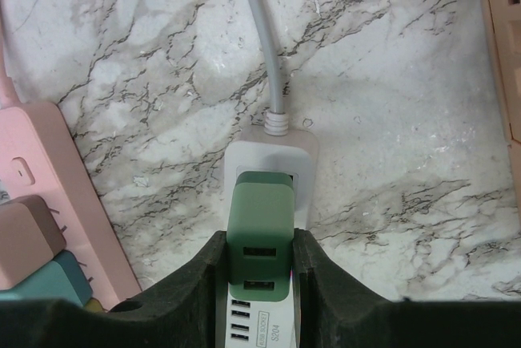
A helper must lay a rope straight from the camera to one object. Which requires the shortest rope, the white power strip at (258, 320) or the green plug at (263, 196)? Answer: The green plug
Suppose the green plug and the white power strip were shifted, keeping their distances from the camera, so it looked straight through both. Which would be at the back, the green plug or the white power strip? Answer: The white power strip
Discarding the one that sits lower in the picture, which of the green plug or the white power strip is kept? Answer: The green plug
